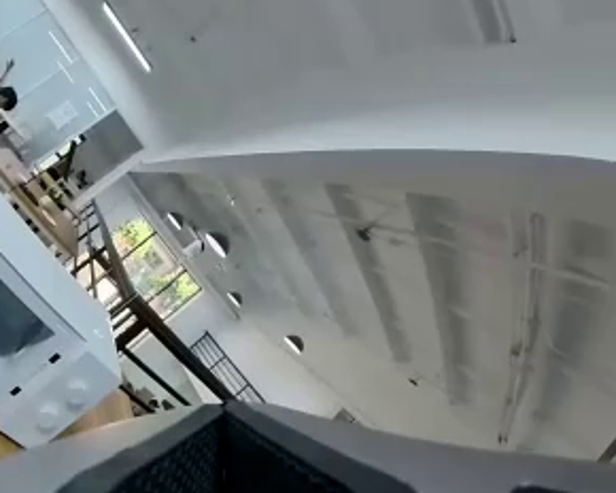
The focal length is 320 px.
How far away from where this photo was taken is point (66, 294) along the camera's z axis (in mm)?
506

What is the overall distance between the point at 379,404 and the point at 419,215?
4470 mm

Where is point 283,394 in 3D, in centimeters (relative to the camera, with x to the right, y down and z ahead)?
(-44.5, 339.2, 708.1)

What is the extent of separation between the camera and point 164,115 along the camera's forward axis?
4.986m

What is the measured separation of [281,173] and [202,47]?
11.341ft

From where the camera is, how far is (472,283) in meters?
3.661

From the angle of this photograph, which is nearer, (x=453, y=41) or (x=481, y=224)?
(x=453, y=41)

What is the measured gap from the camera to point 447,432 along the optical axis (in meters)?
5.780

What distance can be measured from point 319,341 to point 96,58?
706.7 cm

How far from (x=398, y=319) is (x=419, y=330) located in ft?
1.350

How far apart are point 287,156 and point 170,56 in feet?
14.764

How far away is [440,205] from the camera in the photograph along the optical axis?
131.36 inches

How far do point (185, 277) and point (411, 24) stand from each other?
19.491ft

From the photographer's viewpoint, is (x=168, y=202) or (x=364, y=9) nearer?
(x=364, y=9)

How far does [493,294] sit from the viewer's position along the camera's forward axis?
3482 mm

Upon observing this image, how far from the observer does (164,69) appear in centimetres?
475.7

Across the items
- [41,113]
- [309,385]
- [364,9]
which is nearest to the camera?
[364,9]

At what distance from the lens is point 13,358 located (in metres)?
0.422

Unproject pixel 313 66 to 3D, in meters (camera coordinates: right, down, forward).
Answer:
(0.129, -1.870, 3.172)

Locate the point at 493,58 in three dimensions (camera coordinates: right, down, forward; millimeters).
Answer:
(1194, -1115, 1791)

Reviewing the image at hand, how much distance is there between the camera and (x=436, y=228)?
356.9cm

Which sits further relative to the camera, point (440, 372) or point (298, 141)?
point (440, 372)

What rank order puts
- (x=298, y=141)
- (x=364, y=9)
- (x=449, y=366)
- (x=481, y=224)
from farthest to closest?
(x=449, y=366)
(x=481, y=224)
(x=364, y=9)
(x=298, y=141)
